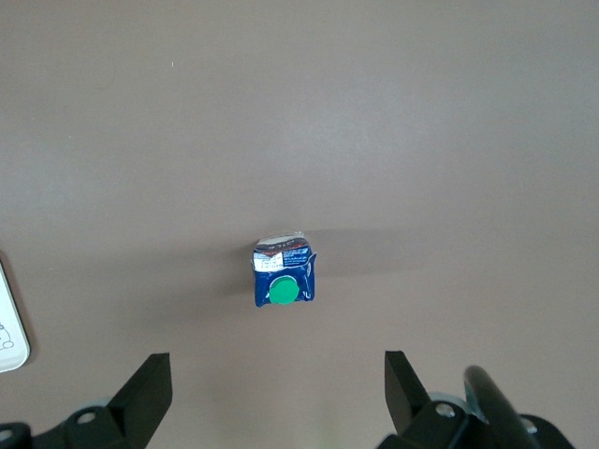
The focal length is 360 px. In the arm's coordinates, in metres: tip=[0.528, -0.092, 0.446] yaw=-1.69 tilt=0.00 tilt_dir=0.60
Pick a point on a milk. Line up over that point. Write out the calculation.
Milk: pixel (284, 272)
Going straight down, the gripper lands at: (290, 253)
Error right in the image ≈ -0.008 m
Error up in the image ≈ -0.021 m
Image right, in the arm's axes = (cos(yaw), sin(yaw)) = (cos(-1.69), sin(-1.69)) = (-0.119, -0.993)
Image up, in the arm's axes = (-sin(yaw), cos(yaw)) = (0.993, -0.119)
Move = error right · image right + error up · image up = -0.008 · (-0.119, -0.993) + (-0.021) · (0.993, -0.119) = (-0.020, 0.010) m
Goal = tip + move = (0.528, -0.092) + (-0.020, 0.010) = (0.508, -0.082) m
Length of the move = √((-0.020)² + 0.010²) = 0.022 m
Already lined up (within 0.02 m)? 0.022 ≥ 0.02, so no
